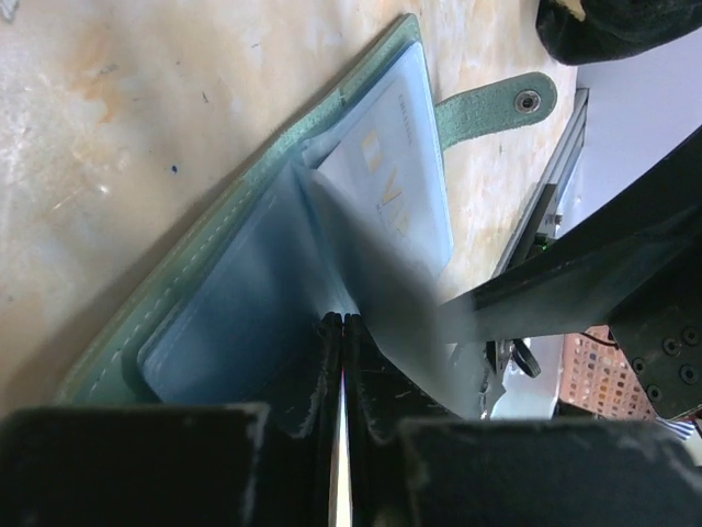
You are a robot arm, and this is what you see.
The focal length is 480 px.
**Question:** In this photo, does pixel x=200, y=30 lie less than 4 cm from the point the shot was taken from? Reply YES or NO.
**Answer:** NO.

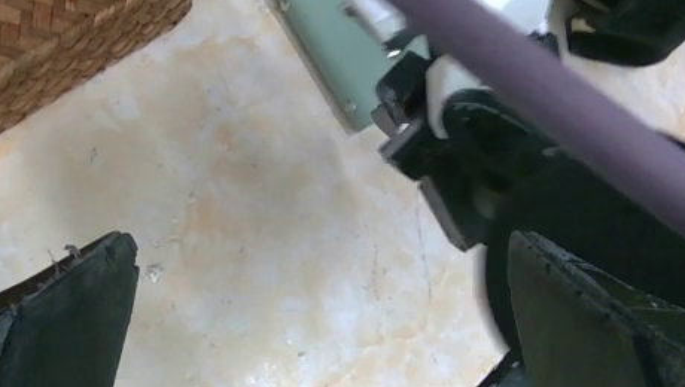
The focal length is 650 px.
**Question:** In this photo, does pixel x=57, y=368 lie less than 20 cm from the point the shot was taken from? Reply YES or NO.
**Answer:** YES.

